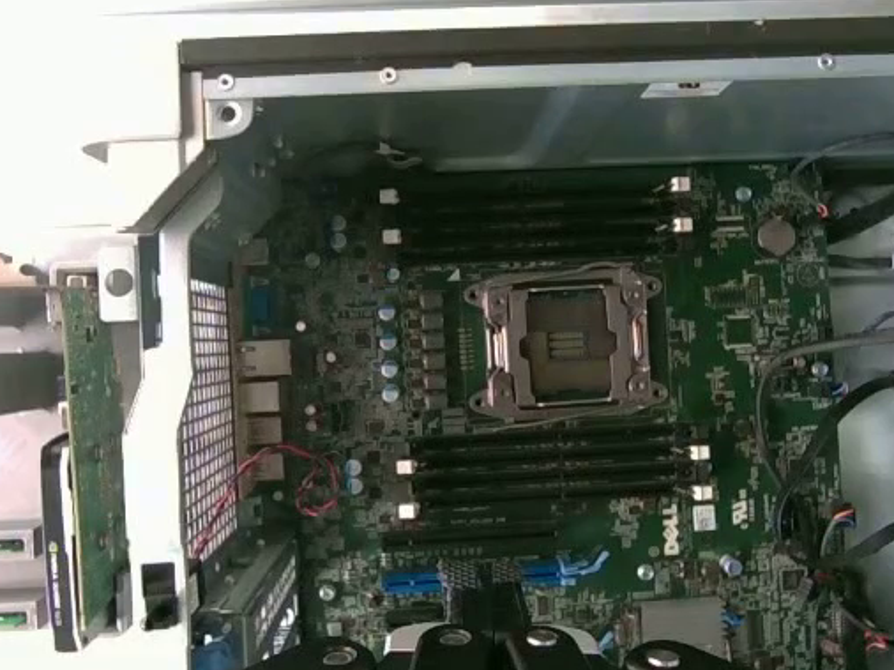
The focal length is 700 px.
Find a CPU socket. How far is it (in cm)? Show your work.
Location: (566, 352)
Edge pixels: (489, 346), (647, 338)
Size in the image = √((647 − 489)² + (346 − 338)²) = 158 px
Physical size ≈ 8.2 cm
Distance from the camera = focal length × physical size ÷ size in the image = 700 × 8.2 ÷ 158 = 36.3 cm
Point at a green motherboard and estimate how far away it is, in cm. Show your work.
Location: (624, 504)
Edge pixels: (246, 425), (751, 425)
Size in the image = 751 − 246 = 505 px
Physical size ≈ 25.8 cm
Distance from the camera = focal length × physical size ÷ size in the image = 700 × 25.8 ÷ 505 = 35.8 cm
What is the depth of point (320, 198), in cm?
35.9
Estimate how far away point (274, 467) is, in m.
0.340
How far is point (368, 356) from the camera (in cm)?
35.9
